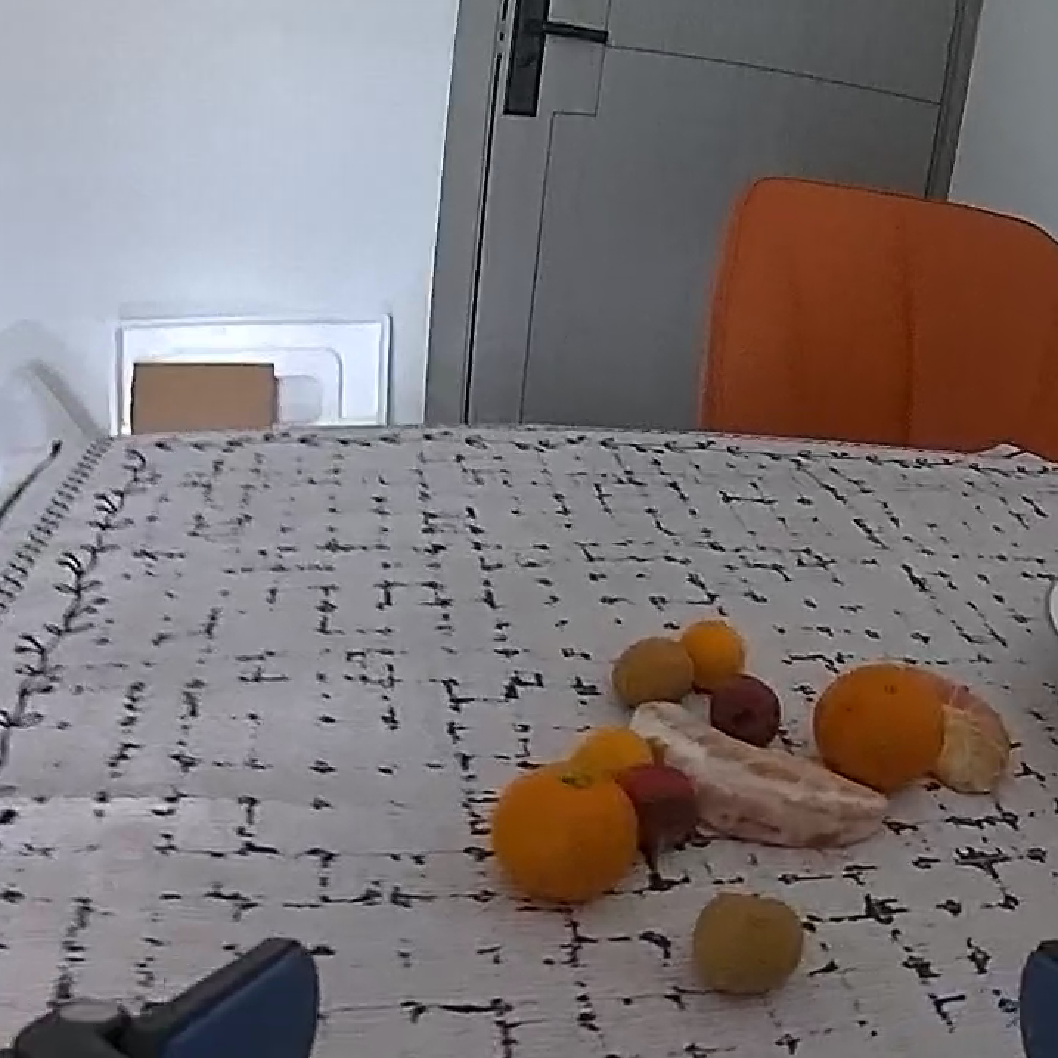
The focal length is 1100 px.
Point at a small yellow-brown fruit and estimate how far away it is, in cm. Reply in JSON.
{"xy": [747, 940], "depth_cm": 26.7}
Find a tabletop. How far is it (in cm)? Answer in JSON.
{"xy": [213, 738], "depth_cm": 32.6}
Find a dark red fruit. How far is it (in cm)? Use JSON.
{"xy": [663, 804], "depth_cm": 31.1}
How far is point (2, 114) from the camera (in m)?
1.332
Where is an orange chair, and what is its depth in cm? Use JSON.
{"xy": [921, 325], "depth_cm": 96.3}
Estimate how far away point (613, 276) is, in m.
1.756
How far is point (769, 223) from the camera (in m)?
0.856
